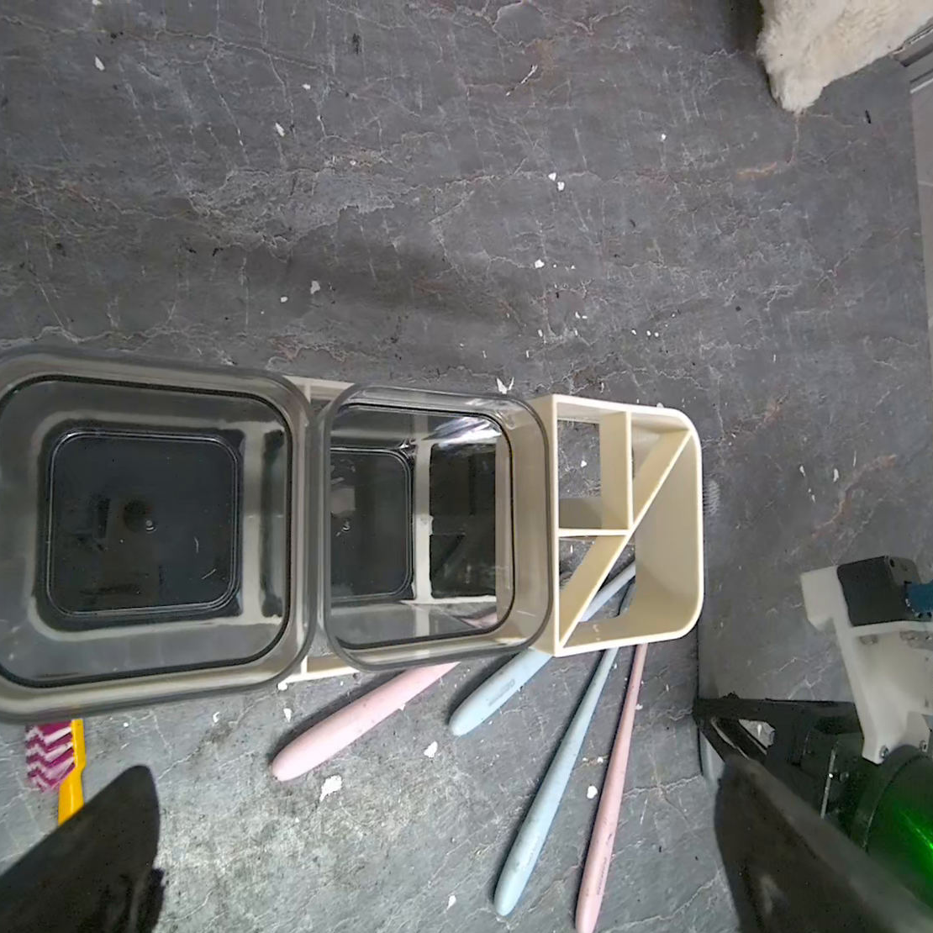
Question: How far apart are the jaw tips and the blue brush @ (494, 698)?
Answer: approx. 20.9 cm

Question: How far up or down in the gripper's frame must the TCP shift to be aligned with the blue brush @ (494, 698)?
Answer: 14.0 cm down

